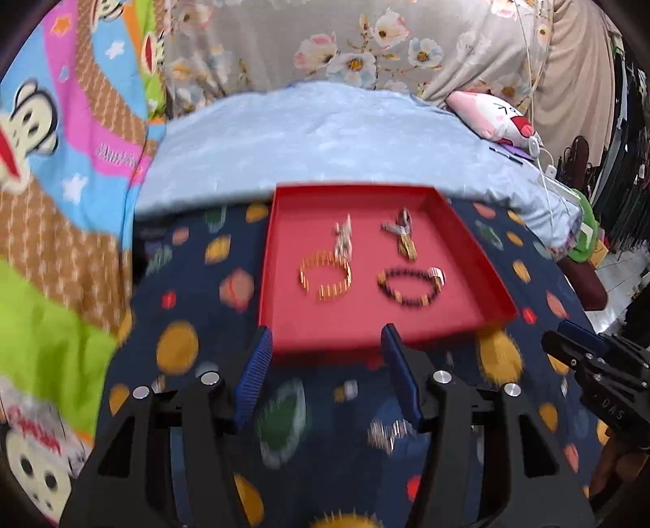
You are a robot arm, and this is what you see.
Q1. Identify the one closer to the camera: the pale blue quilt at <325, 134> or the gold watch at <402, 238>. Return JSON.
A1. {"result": "gold watch"}

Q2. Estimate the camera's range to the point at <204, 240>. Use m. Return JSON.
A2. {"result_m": 0.327}

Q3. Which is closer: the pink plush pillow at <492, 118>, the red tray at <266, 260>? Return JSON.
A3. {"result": "red tray"}

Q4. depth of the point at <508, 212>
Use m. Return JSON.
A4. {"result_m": 0.416}

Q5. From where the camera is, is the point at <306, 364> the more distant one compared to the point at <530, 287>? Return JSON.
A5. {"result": false}

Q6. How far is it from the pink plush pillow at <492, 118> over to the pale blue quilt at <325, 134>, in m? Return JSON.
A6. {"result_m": 0.725}

